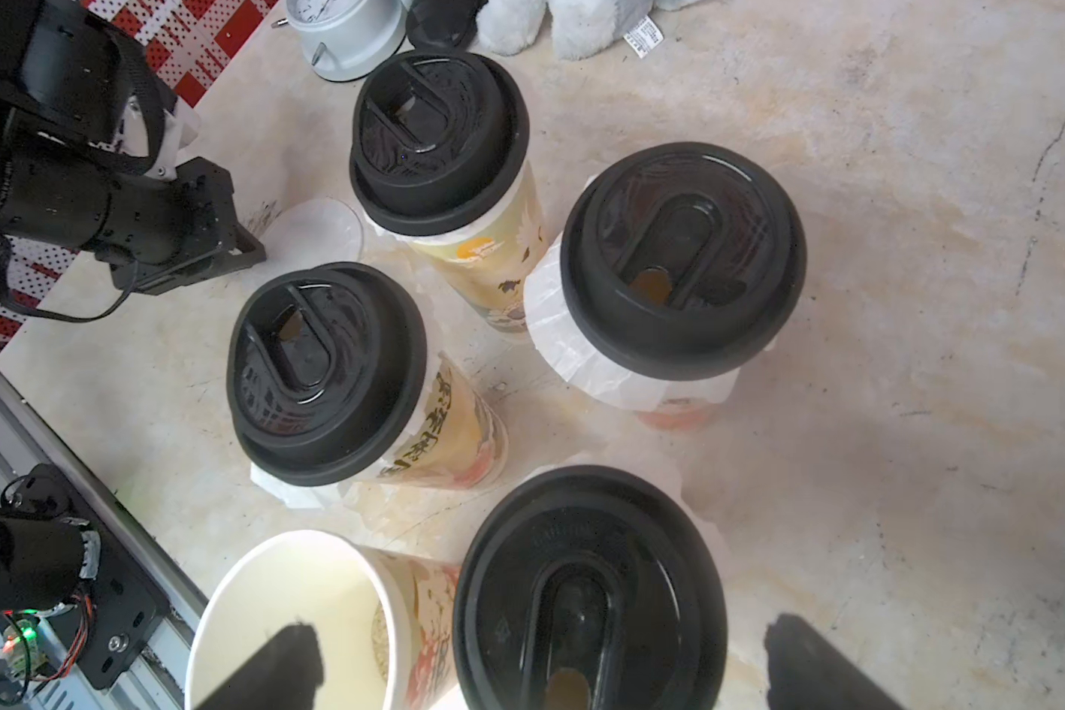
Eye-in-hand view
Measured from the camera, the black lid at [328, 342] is 20.2 centimeters away.
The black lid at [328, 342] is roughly 8.2 centimeters across.
